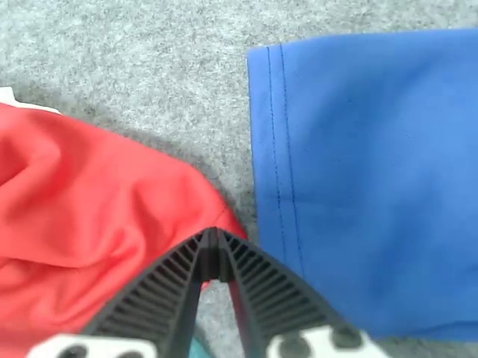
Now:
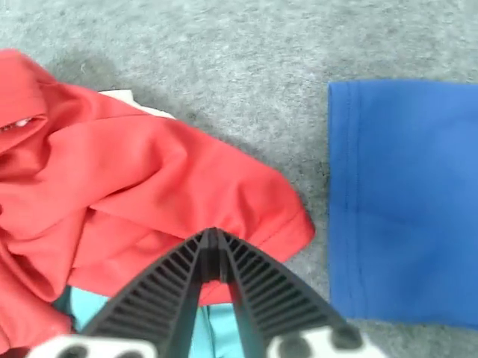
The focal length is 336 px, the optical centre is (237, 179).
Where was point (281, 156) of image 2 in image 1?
[200, 147]
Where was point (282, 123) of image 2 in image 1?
[199, 107]
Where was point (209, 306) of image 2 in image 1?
hidden
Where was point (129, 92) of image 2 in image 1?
[9, 89]
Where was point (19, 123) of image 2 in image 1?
out of view
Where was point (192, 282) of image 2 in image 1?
on the gripper
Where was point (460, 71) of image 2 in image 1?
[403, 24]
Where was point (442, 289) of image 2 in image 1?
[410, 294]
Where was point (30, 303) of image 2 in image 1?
out of view
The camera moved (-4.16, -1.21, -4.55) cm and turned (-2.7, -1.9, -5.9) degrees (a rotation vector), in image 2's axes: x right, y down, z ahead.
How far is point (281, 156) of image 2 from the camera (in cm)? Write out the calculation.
Match in image 1: (200, 147)
Lens distortion: small
Without the rotation = (200, 147) rotated by (2.7, 1.9, 5.9) degrees = (215, 128)
Disparity in x = 215 - 281 = -66 px
Pixels from centre = 215 - 237 = -22 px
Depth = (focal length · move right - pixels from centre · move ahead) / disparity = (336 · (-4.16) - (-22) · (-4.55)) / (-66) = (-1397.76 - 100.1) / (-66) = -1497.86 / (-66) = 22.7 cm
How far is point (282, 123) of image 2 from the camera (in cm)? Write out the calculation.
Match in image 1: (199, 107)
Lens distortion: small
Without the rotation = (199, 107) rotated by (2.7, 1.9, 5.9) degrees = (218, 88)
Disparity in x = 218 - 282 = -64 px
Pixels from centre = 218 - 237 = -19 px
Depth = (focal length · move right - pixels from centre · move ahead) / disparity = (336 · (-4.16) - (-19) · (-4.55)) / (-64) = (-1397.76 - 86.45) / (-64) = -1484.21 / (-64) = 23.2 cm
